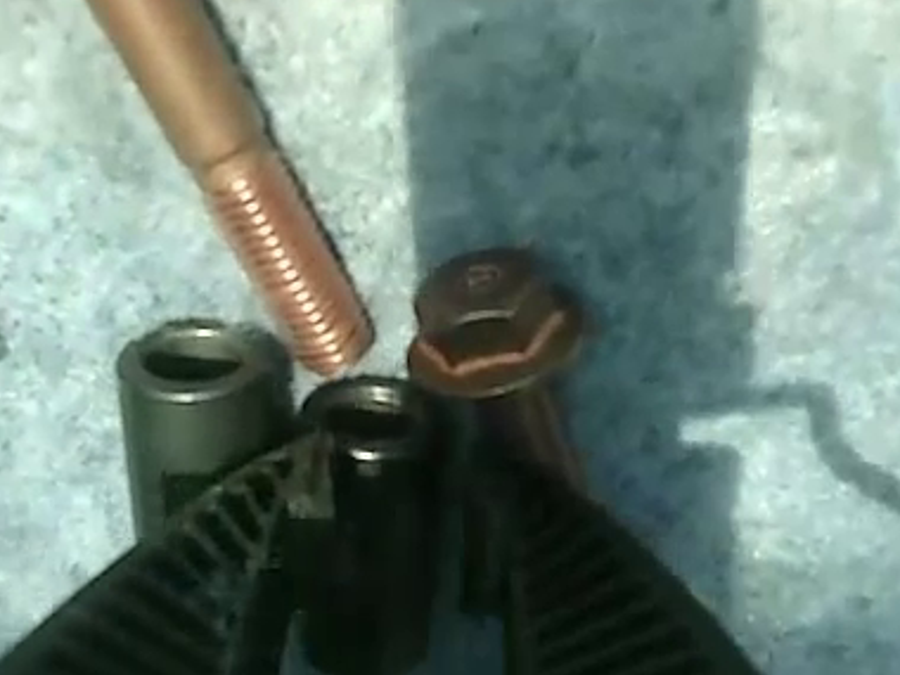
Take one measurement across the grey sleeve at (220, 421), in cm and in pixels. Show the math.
Actual size ≈ 1.9 cm
Endpoints: (125, 433), (294, 413)
Apparent size = √((294 − 125)² + (433 − 413)²) = 170 px
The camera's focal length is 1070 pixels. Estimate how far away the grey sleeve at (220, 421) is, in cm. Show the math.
Depth = focal length × actual size / apparent size = 1070 × 1.9 / 170 = 12.0 cm
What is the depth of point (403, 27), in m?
0.113
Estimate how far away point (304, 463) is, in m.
0.112
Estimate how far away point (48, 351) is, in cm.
13.1
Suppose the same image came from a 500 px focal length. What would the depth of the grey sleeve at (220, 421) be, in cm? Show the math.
Depth = focal length × actual size / apparent size = 500 × 1.9 / 170 = 5.6 cm
